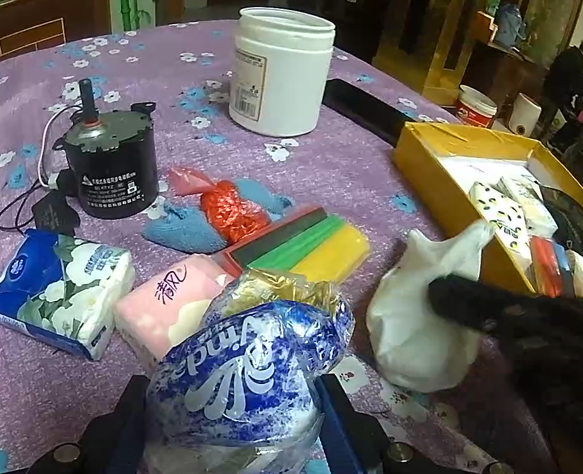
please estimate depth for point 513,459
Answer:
Estimated at 15.1 centimeters.
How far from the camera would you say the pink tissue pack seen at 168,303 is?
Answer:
It's roughly 15.1 centimeters from the lens.
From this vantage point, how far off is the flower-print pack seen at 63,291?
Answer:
Somewhere near 14.2 centimeters.
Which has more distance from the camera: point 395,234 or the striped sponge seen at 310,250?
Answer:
point 395,234
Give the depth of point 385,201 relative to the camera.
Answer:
Depth: 28.2 centimeters.
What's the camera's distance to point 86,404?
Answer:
Its depth is about 13.3 centimeters.
